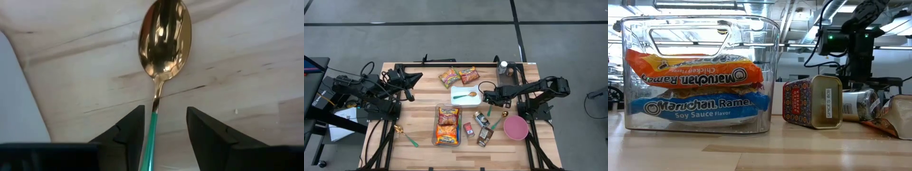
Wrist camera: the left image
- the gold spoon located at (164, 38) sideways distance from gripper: left by 0.3 cm
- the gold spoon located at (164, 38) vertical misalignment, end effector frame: up by 5.0 cm
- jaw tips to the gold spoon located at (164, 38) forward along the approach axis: 0.7 cm
